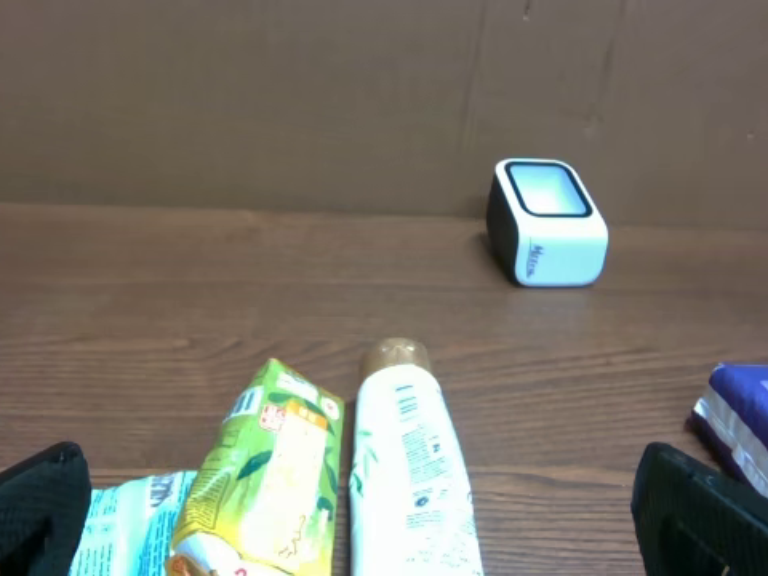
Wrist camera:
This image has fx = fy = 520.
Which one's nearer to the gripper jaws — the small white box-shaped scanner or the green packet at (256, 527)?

the green packet

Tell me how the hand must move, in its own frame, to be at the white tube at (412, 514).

28mm right, 124mm down, 96mm forward

